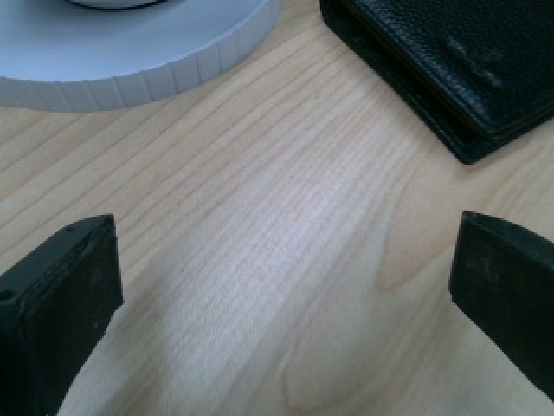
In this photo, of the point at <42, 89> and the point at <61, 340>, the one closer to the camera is the point at <61, 340>.
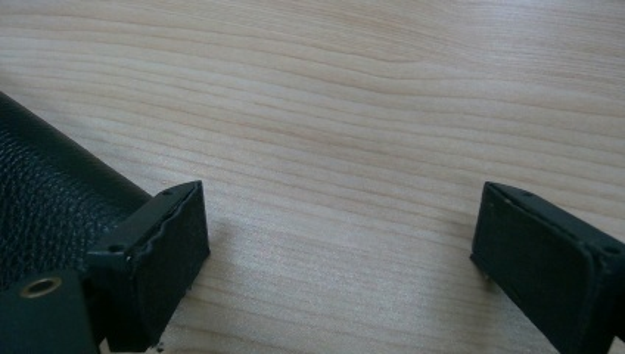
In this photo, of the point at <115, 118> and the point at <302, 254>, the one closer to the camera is the point at <302, 254>.
